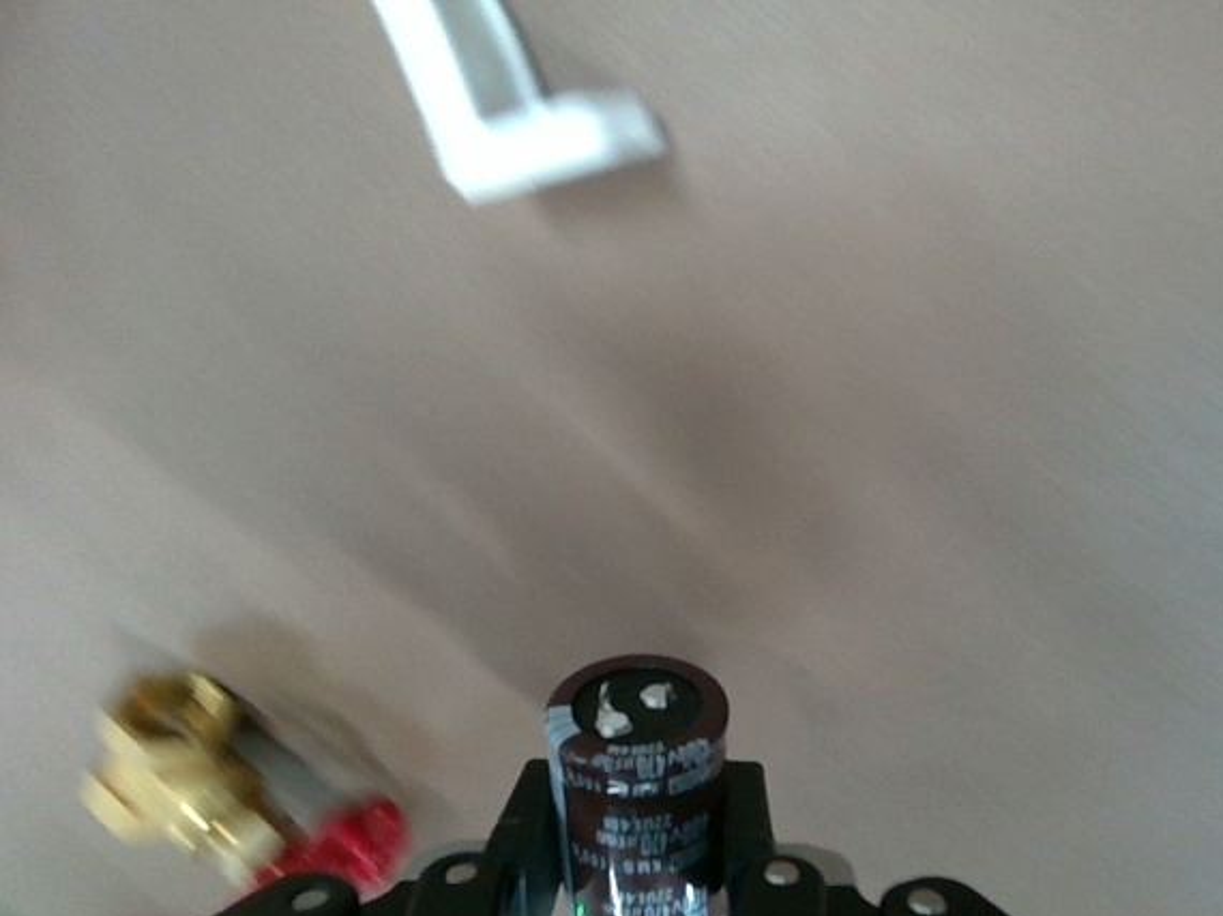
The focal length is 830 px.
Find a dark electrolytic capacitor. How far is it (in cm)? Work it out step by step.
Position in the image: (631, 724)
Opposite edges: (558, 809), (717, 809)
Span in pixels = 717 - 558 = 159 px
Physical span ≈ 2.5 cm
Distance = focal length · physical span / span in pixels = 830 · 2.5 / 159 = 13.1 cm
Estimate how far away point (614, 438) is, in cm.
15.7
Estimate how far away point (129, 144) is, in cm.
15.1
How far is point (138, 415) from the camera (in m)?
0.175
